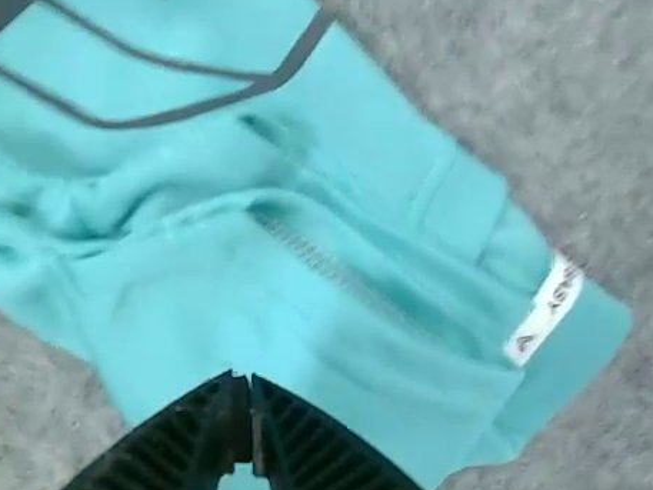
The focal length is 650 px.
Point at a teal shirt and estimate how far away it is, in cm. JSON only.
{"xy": [273, 257], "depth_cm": 17.8}
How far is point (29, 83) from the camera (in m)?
0.16
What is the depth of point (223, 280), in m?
0.18
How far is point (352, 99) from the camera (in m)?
0.17
